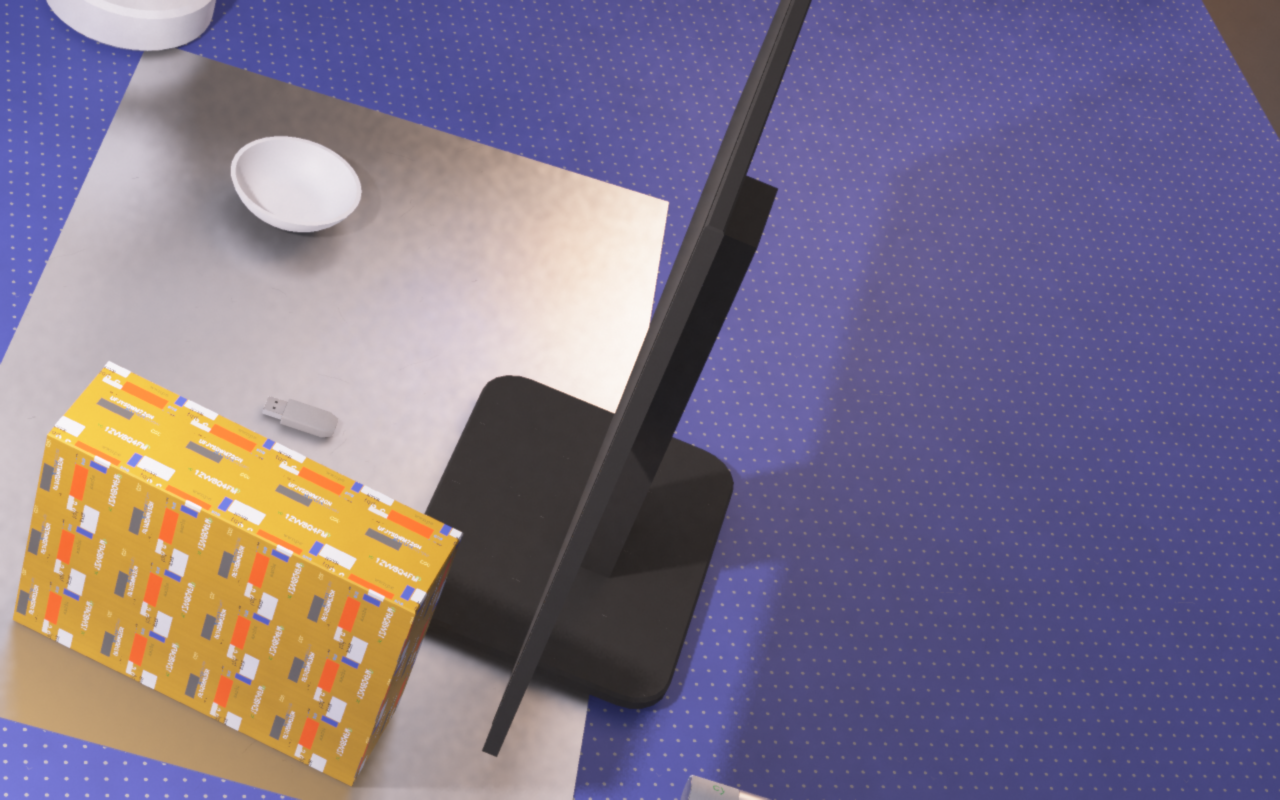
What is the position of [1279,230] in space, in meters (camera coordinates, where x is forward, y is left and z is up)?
(1.903, -0.511, 0.135)

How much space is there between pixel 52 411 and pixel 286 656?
26.4 cm

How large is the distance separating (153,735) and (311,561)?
15.8cm

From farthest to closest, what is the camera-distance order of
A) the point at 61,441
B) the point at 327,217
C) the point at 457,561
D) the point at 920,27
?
the point at 920,27 → the point at 327,217 → the point at 457,561 → the point at 61,441

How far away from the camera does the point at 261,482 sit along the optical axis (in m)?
1.194

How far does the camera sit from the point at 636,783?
1.325m

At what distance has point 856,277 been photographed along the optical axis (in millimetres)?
1699

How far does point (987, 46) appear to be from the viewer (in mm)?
1964

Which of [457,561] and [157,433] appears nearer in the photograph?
[157,433]

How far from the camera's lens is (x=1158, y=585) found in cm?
156.7

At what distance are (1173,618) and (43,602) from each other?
72.5 centimetres

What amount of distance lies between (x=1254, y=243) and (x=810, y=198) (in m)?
0.384

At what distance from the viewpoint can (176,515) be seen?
1.179 m

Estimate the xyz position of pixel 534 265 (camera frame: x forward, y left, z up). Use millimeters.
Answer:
(1602, 71, 90)

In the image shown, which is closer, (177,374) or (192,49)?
(177,374)

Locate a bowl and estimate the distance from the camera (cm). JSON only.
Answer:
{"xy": [295, 183], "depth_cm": 158.1}

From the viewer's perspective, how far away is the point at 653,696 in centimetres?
135.8

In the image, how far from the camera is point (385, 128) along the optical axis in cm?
165.5

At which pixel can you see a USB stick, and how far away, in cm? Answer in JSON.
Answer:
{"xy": [301, 416], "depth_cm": 143.1}
